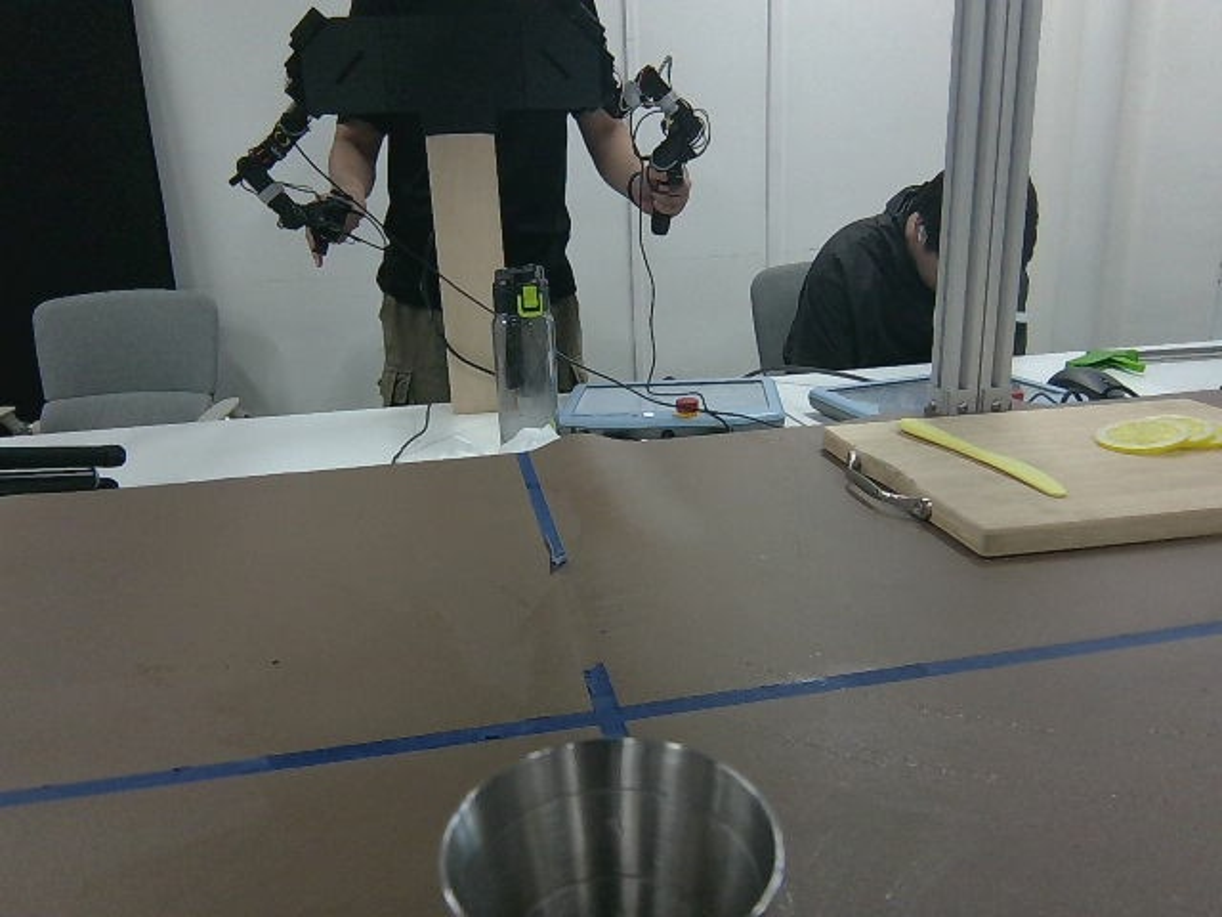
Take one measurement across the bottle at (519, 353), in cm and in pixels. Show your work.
True size ≈ 6.5 cm
Opposite edges: (495, 355), (554, 352)
Size in pixels = √((554 − 495)² + (355 − 352)²) = 59 px
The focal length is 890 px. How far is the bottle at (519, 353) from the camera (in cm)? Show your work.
Depth = focal length × true size ÷ size in pixels = 890 × 6.5 ÷ 59 = 98.1 cm
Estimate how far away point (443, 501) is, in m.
0.628
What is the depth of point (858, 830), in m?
0.293
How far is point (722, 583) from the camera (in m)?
0.480
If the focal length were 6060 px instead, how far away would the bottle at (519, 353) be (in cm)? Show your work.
Depth = focal length × true size ÷ size in pixels = 6060 × 6.5 ÷ 59 = 667.6 cm
